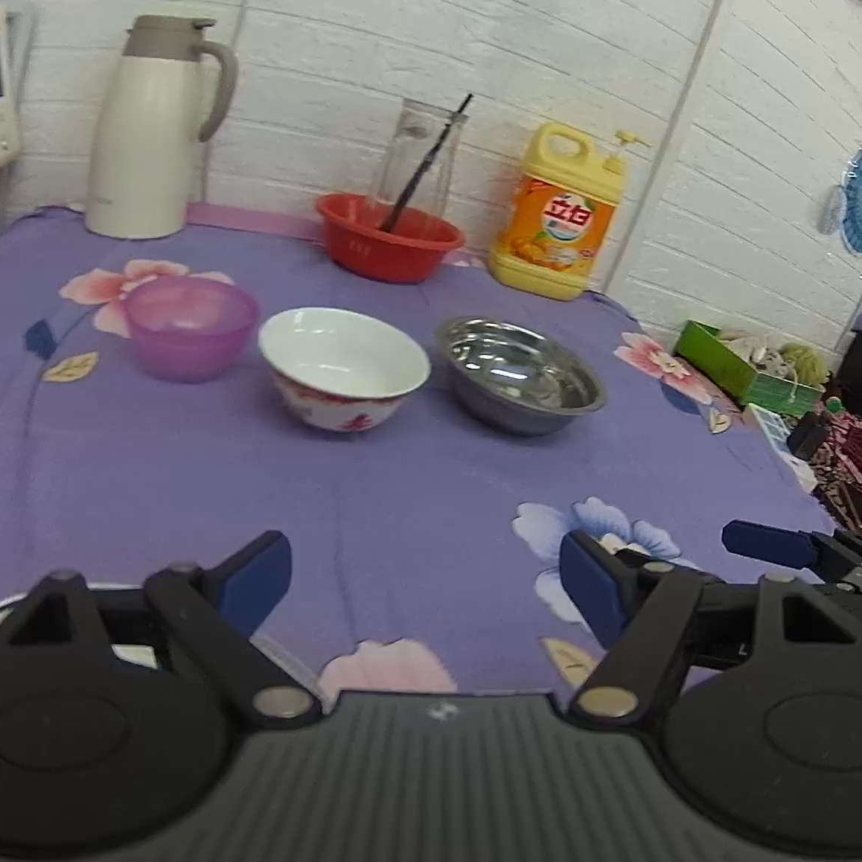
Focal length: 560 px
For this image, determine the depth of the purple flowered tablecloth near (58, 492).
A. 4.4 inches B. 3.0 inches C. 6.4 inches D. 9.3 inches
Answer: D
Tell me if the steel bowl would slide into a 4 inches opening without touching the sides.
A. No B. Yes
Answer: A
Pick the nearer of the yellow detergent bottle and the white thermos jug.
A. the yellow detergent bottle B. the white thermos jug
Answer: B
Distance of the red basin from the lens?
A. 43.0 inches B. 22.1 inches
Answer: B
